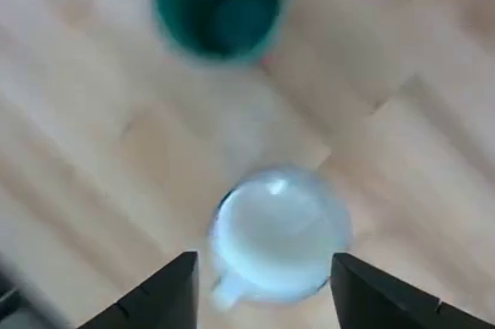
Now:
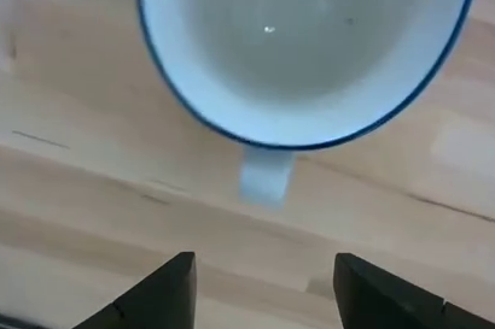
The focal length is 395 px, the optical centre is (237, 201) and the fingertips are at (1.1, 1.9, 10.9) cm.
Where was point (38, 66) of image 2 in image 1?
[137, 143]
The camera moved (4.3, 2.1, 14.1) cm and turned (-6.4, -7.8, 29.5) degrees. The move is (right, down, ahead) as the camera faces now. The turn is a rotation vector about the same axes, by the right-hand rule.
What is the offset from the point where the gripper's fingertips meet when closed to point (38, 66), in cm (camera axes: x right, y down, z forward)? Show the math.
In image 1: (137, 143)
Lens distortion: small
With the camera's turn undone = (137, 143) rotated by (6.4, 7.8, -29.5) degrees = (163, 144)
Disparity in x = 163 − 38 = 125 px
Pixels from centre = 163 − 237 = -74 px
Depth = (focal length × move right − pixels from centre × move ahead) ÷ disparity = (395 × 4.3 − (-74) × 14.1) ÷ 125 = (1698.5 − (-1043.4)) ÷ 125 = 2741.9 ÷ 125 = 21.9 cm
Right of the camera ≈ -11.2 cm
Down from the camera ≈ -7.6 cm
Offset = (right, down, depth) − fingertips = (-11.2, -7.6, 21.9) − (1.1, 1.9, 10.9) = (-12.3, -9.5, 11.0) cm
If I closed now, would that point be between the fingertips? no
